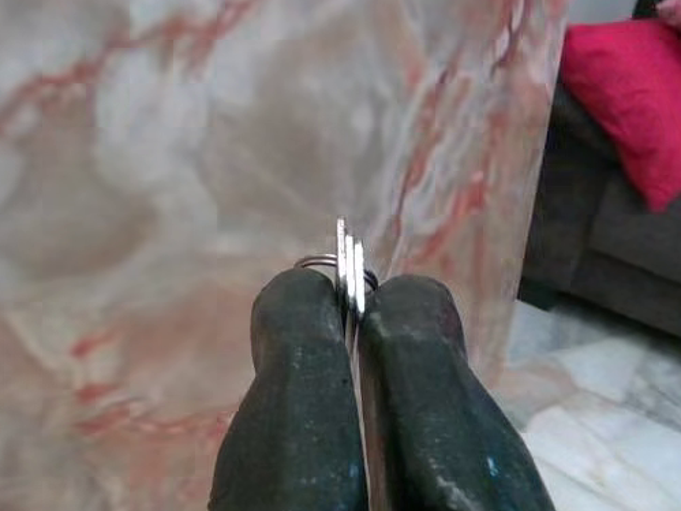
How much distance separates the camera from point [635, 478]?
[A] 100 centimeters
[B] 61 centimeters

A

Please report the distance between the lens and point [677, 6].
[A] 25 centimeters
[B] 106 centimeters
[C] 52 centimeters

B

How far back from the lens is point [411, 26]?
[A] 38 centimeters
[B] 15 centimeters
[C] 24 centimeters

A

the camera and point [21, 172] more than 40 centimeters apart?
[A] No
[B] Yes

A

What's the range from the camera to point [463, 41]?
[A] 44 centimeters
[B] 65 centimeters

A

From the camera, how far is point [395, 227]?
[A] 68 centimeters
[B] 104 centimeters
[C] 29 centimeters
[D] 45 centimeters

D

